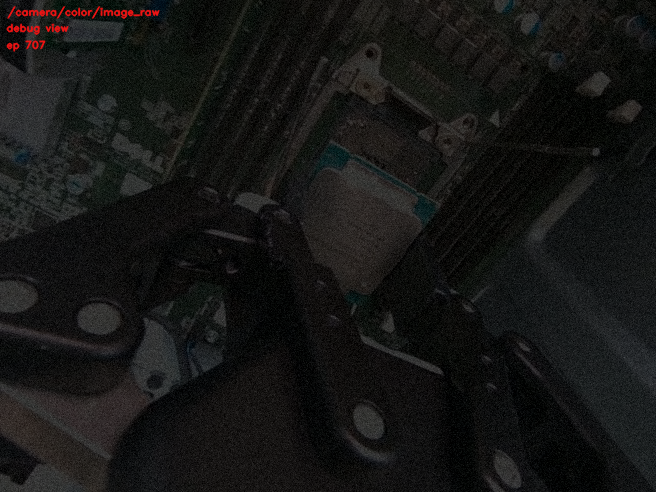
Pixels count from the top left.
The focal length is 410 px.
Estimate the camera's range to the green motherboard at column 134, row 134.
20.0 cm.

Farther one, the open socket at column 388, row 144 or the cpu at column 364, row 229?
The open socket.

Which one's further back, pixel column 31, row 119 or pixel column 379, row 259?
Pixel column 31, row 119.

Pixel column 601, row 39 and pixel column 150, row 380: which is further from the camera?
Pixel column 150, row 380.

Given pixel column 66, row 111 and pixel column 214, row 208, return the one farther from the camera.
Pixel column 66, row 111.

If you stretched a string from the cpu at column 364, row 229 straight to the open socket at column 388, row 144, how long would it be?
6.7 cm.

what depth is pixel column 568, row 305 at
17.6 cm.

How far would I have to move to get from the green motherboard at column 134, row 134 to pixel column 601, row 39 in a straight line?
22.2 cm.

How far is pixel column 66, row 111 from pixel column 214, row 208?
14.5 cm.

